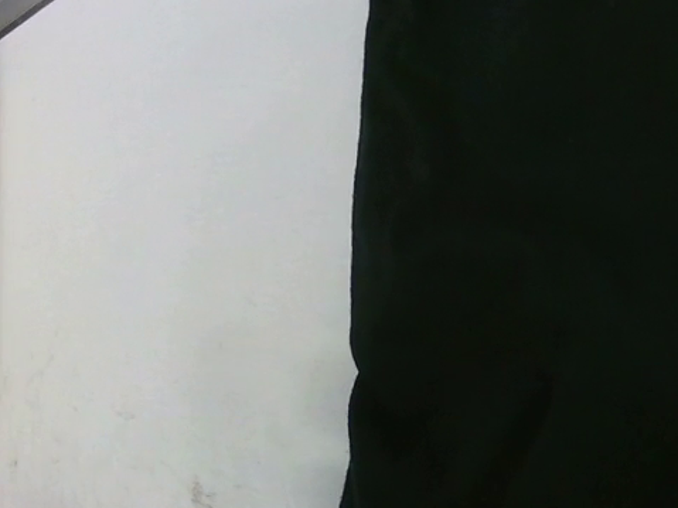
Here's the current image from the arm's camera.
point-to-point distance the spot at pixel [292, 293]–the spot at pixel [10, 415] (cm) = 25.5
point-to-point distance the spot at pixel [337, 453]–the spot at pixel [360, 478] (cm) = 2.7
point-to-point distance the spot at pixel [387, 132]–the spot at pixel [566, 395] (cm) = 8.5
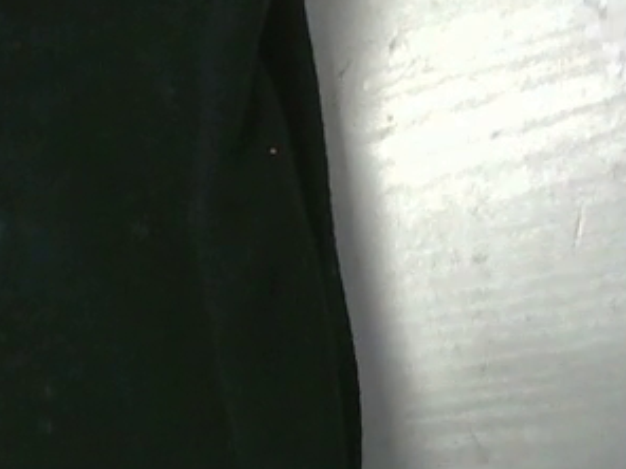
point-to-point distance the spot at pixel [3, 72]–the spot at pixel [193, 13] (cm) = 4.3
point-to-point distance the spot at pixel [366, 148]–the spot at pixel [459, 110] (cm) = 1.6
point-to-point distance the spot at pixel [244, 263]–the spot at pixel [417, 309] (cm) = 3.2
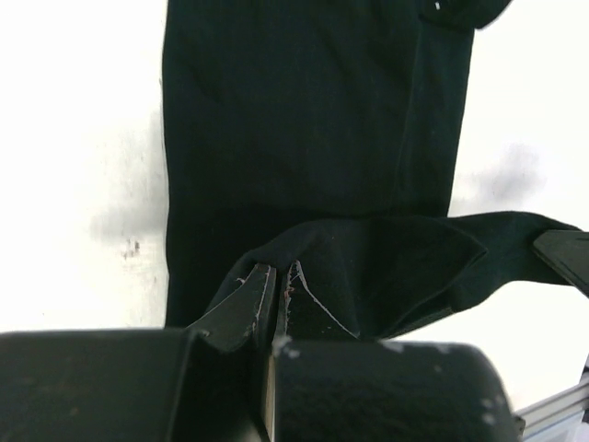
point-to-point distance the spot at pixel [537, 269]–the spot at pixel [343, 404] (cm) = 24.0
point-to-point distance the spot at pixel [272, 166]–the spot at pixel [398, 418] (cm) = 20.0
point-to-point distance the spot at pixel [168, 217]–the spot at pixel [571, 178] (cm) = 42.3
